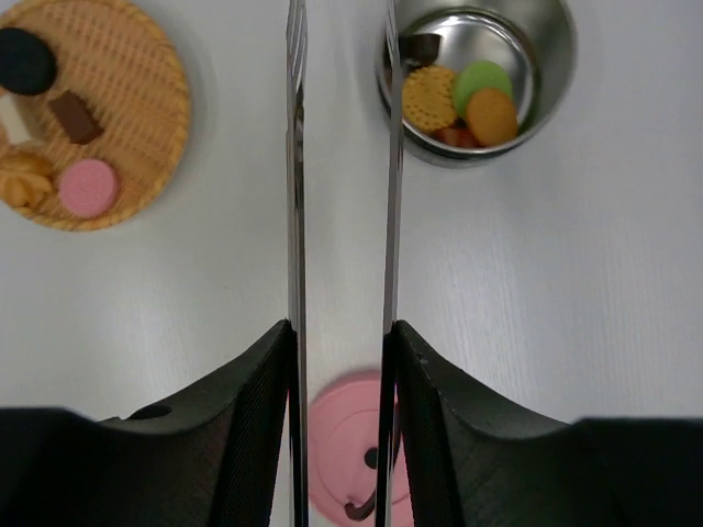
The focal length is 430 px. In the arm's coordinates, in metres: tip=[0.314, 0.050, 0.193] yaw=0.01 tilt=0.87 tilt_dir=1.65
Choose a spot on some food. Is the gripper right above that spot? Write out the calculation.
Food: pixel (25, 172)
Spot straight below the gripper: (361, 291)
Gap right in the image ~ -0.248 m
Gap up in the image ~ 0.086 m
Image right, in the arm's axes = (cos(yaw), sin(yaw)) = (cos(0.01), sin(0.01)) = (1.000, 0.010)
Image up, in the arm's axes = (-sin(yaw), cos(yaw)) = (-0.010, 1.000)
Move = gap right * image right + gap up * image up = -0.248 * (1.000, 0.010) + 0.086 * (-0.010, 1.000) = (-0.249, 0.084) m
New position = tip + move = (0.314, 0.050) + (-0.249, 0.084) = (0.065, 0.134) m
Distance to move = sqrt((-0.249)**2 + 0.084**2) = 0.263 m
Lined up (within 0.02 m)? 0.263 >= 0.02, so no
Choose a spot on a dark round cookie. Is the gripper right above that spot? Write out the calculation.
Dark round cookie: pixel (28, 60)
Spot straight below the gripper: (361, 291)
Gap right in the image ~ -0.245 m
Gap up in the image ~ 0.168 m
Image right, in the arm's axes = (cos(yaw), sin(yaw)) = (cos(0.01), sin(0.01)) = (1.000, 0.010)
Image up, in the arm's axes = (-sin(yaw), cos(yaw)) = (-0.010, 1.000)
Move = gap right * image right + gap up * image up = -0.245 * (1.000, 0.010) + 0.168 * (-0.010, 1.000) = (-0.247, 0.166) m
New position = tip + move = (0.314, 0.050) + (-0.247, 0.166) = (0.067, 0.216) m
Distance to move = sqrt((-0.247)**2 + 0.166**2) = 0.298 m
Lined up (within 0.02 m)? 0.298 >= 0.02, so no
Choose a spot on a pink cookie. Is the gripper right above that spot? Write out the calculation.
Pink cookie: pixel (89, 183)
Spot straight below the gripper: (361, 291)
Gap right in the image ~ -0.202 m
Gap up in the image ~ 0.079 m
Image right, in the arm's axes = (cos(yaw), sin(yaw)) = (cos(0.01), sin(0.01)) = (1.000, 0.010)
Image up, in the arm's axes = (-sin(yaw), cos(yaw)) = (-0.010, 1.000)
Move = gap right * image right + gap up * image up = -0.202 * (1.000, 0.010) + 0.079 * (-0.010, 1.000) = (-0.203, 0.077) m
New position = tip + move = (0.314, 0.050) + (-0.203, 0.077) = (0.111, 0.127) m
Distance to move = sqrt((-0.203)**2 + 0.077**2) = 0.217 m
Lined up (within 0.02 m)? 0.217 >= 0.02, so no
